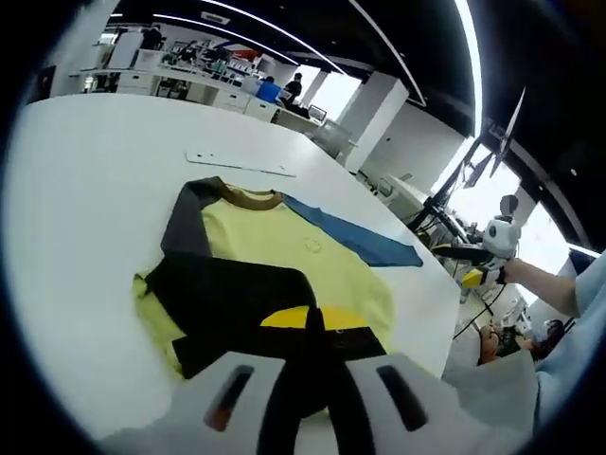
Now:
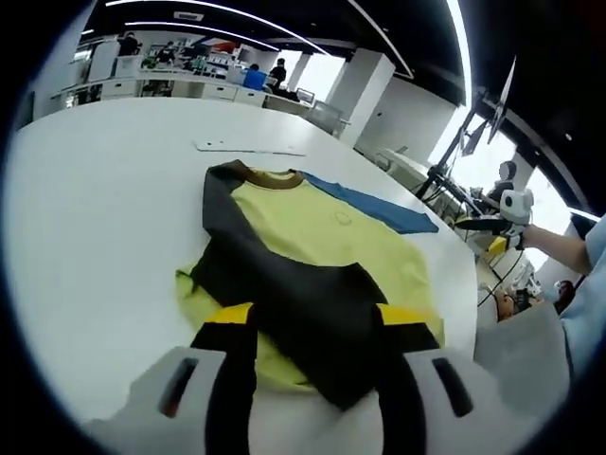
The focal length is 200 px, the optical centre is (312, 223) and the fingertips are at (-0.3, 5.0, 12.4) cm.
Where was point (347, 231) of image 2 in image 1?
[313, 260]
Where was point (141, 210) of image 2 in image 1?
[118, 214]
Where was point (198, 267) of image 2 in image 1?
[152, 275]
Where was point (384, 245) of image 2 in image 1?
[350, 277]
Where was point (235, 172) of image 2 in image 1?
[212, 188]
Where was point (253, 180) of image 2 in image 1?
[228, 198]
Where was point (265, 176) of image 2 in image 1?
[241, 195]
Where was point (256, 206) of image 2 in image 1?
[223, 225]
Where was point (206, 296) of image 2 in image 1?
[157, 302]
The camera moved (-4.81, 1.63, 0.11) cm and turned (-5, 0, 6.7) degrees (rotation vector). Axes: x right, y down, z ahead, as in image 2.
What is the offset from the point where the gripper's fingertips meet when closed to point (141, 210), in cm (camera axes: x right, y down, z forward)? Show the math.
Same point in image 1: (118, 214)
Lens distortion: too large to triangulate
Depth by eye ~ 16.2 cm
Right of the camera ~ -19.0 cm
Down from the camera ~ -1.4 cm
Offset = (right, down, depth) - fingertips = (-19.0, -1.4, 16.2) - (-0.3, 5.0, 12.4) = (-18.7, -6.4, 3.8) cm
If I closed now, would that point be between the fingertips? no
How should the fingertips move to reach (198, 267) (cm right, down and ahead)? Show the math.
Same point in image 1: (152, 275)
Lens distortion: too large to triangulate
Depth by eye ~ 13.8 cm
Right of the camera ~ -9.0 cm
Down from the camera ~ 3.5 cm
Offset = (right, down, depth) - fingertips = (-9.0, 3.5, 13.8) - (-0.3, 5.0, 12.4) = (-8.7, -1.5, 1.4) cm
If I closed now, would that point be between the fingertips? no
